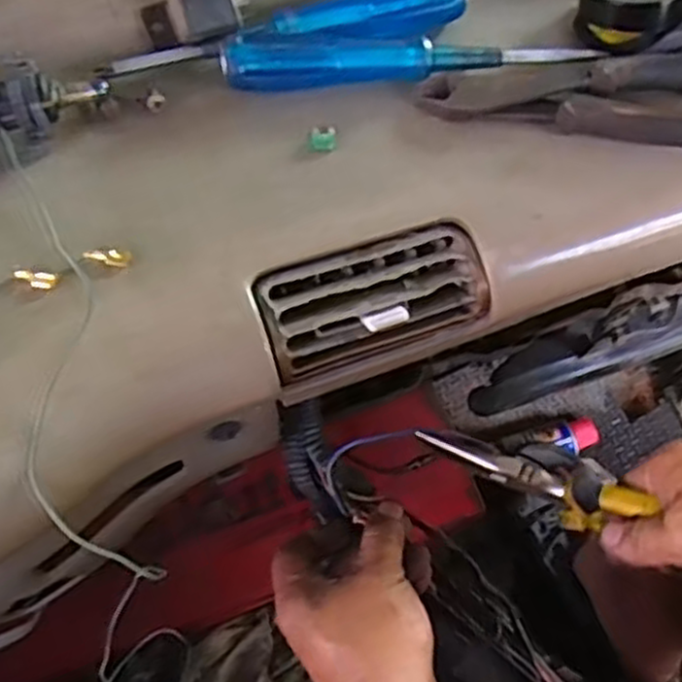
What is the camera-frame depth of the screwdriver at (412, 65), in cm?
39.1
